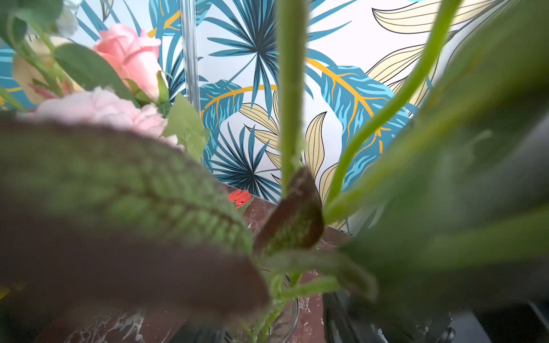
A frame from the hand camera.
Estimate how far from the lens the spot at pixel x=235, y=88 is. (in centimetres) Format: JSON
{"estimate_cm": 67}

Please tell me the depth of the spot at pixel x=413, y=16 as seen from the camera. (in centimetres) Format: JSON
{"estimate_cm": 43}

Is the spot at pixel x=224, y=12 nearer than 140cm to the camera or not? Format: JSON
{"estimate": true}

